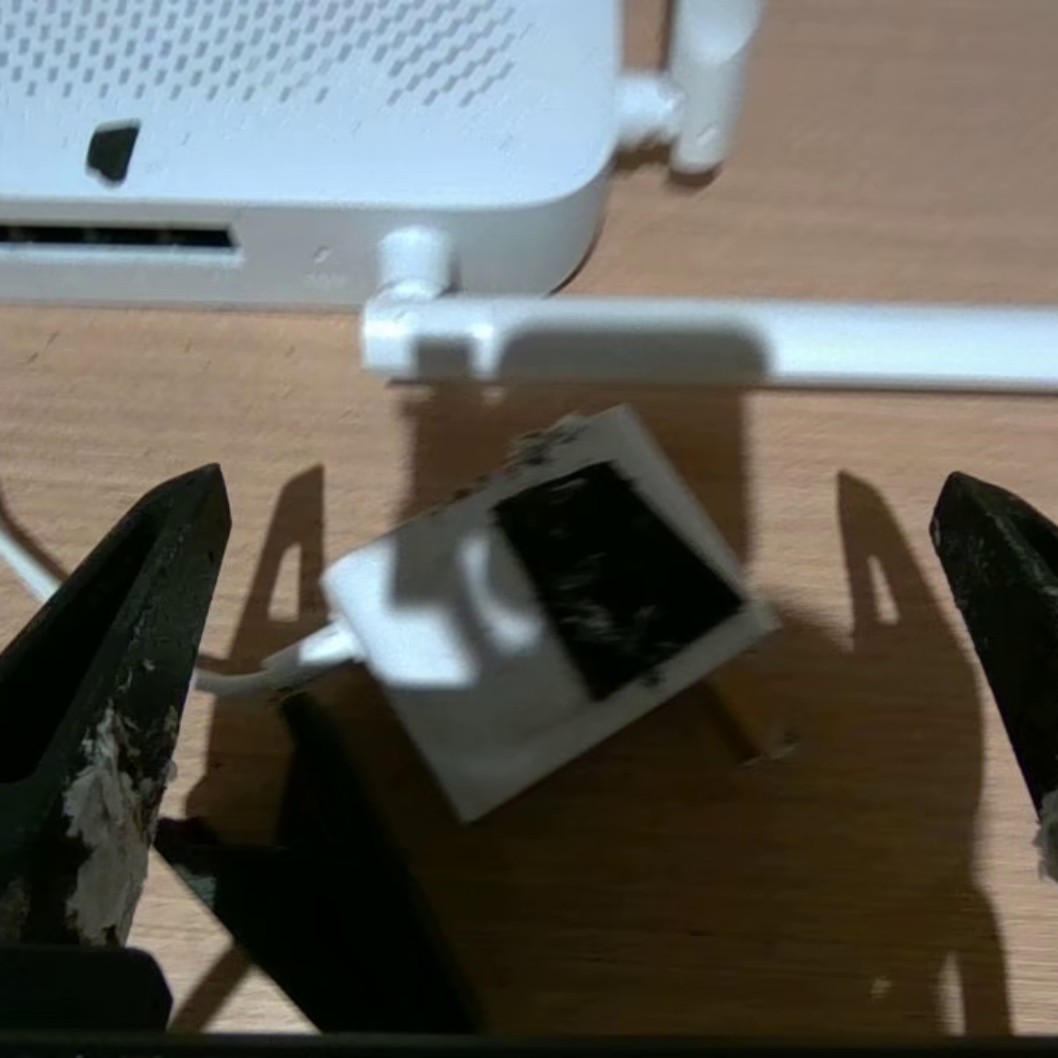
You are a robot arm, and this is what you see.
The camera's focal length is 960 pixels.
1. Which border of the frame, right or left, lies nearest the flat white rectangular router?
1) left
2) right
1
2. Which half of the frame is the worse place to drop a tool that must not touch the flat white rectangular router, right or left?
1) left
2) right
1
